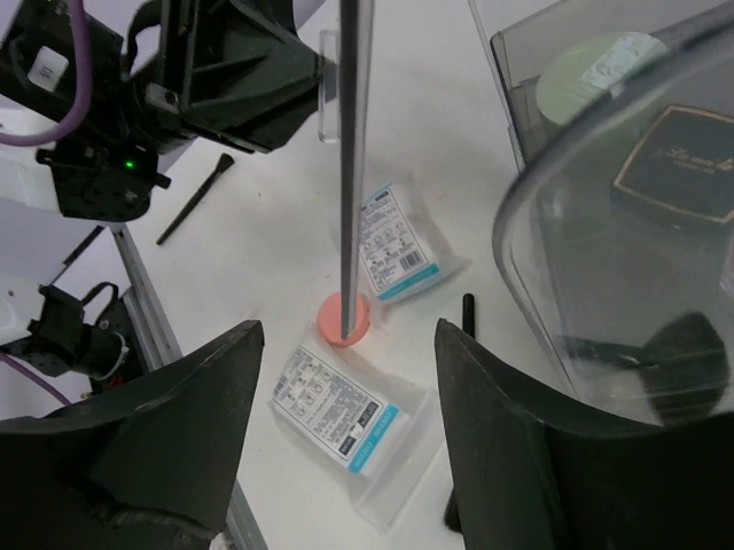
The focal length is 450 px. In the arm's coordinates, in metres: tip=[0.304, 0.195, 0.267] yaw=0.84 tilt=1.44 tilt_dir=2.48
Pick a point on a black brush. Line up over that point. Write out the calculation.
Black brush: at (450, 516)
Where the gripper would land: (507, 453)
Gap right in the picture: about -0.050 m
Gap up in the picture: about -0.042 m
Picture right, in the arm's axes = (cos(yaw), sin(yaw)) = (cos(0.84), sin(0.84)) = (0.667, 0.745)
Picture up, in the arm's axes = (-sin(yaw), cos(yaw)) = (-0.745, 0.667)
Move = gap right * picture right + gap up * picture up = -0.050 * (0.667, 0.745) + (-0.042) * (-0.745, 0.667) = (-0.002, -0.065) m
Goal = tip + move = (0.304, 0.195) + (-0.002, -0.065) = (0.302, 0.130) m
Length of the move = sqrt((-0.002)^2 + (-0.065)^2) = 0.065 m
Already lined up (within 0.02 m)? 0.065 >= 0.02, so no
